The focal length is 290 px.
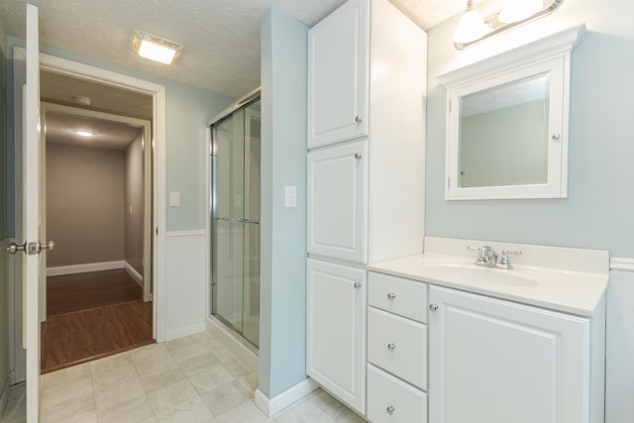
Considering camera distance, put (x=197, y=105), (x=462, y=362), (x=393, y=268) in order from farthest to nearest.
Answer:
(x=197, y=105)
(x=393, y=268)
(x=462, y=362)

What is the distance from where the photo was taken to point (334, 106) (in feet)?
4.96

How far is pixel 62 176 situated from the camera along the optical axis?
15.1 feet

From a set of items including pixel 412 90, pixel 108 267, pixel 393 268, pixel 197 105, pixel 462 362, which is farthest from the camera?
pixel 108 267

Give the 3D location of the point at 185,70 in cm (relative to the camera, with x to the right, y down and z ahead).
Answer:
(-103, -110, 224)

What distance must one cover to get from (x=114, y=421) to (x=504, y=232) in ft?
7.31

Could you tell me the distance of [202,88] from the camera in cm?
259

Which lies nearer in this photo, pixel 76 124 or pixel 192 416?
pixel 192 416

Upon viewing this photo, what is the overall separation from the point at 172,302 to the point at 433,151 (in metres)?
2.36

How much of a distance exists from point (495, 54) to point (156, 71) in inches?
92.9

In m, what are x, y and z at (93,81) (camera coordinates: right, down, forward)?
(-1.65, -0.96, 2.11)

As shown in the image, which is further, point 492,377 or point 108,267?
point 108,267

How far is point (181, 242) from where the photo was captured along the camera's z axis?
2.51 meters

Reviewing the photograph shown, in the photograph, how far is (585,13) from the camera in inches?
47.3

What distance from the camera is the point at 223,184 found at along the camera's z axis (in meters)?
2.60

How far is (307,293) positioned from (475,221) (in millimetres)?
1011

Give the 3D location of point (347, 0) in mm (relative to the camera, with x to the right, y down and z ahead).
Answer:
(155, -1083, 1464)

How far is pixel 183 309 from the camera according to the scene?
2.51m

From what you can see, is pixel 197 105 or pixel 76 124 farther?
pixel 76 124

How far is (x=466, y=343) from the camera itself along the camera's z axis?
104cm

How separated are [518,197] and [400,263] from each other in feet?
2.07

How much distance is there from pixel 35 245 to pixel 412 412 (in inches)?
70.2

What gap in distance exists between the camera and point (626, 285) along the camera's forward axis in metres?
1.10
